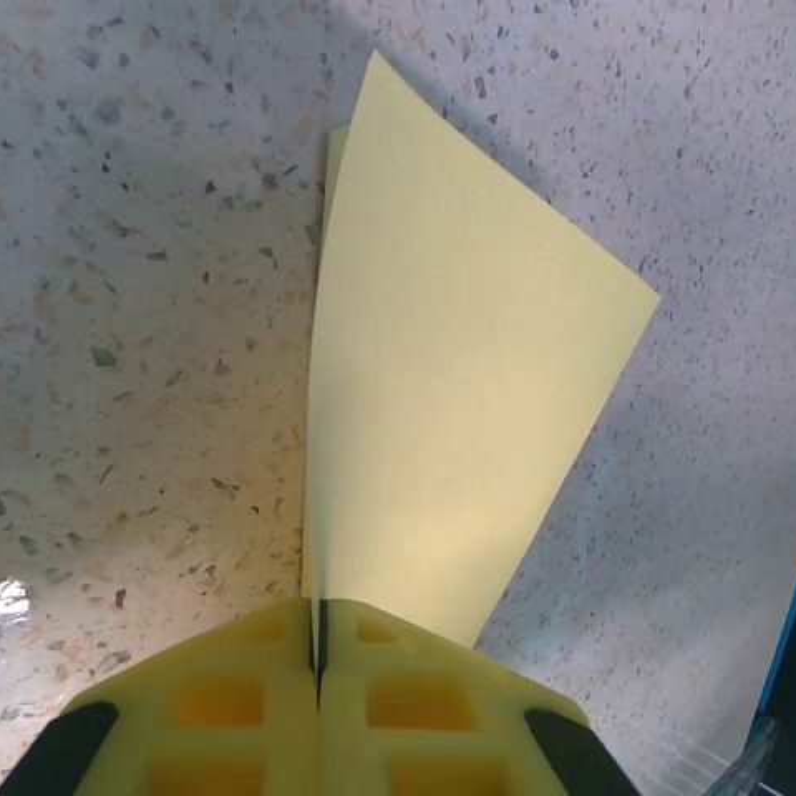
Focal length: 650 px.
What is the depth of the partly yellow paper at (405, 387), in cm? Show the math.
Actual size ≈ 10.3 cm
Edges: (303, 583), (514, 179)
Size in pixels = √((514 − 303)² + (583 − 179)²) = 456 px
Distance = focal length × actual size / size in pixels = 650 × 10.3 / 456 = 14.7 cm
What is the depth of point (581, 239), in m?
0.173
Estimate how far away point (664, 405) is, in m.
0.241
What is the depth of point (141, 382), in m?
0.104
